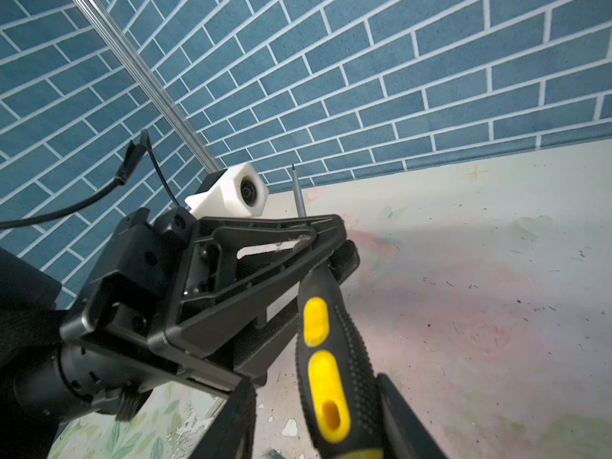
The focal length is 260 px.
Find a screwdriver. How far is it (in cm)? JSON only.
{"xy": [337, 384], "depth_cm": 7.3}
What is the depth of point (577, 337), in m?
0.241
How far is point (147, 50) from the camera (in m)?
0.622
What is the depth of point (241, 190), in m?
0.194
